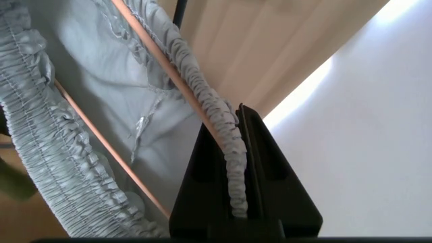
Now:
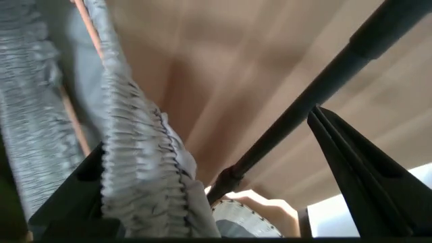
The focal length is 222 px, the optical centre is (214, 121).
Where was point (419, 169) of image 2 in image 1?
[323, 65]
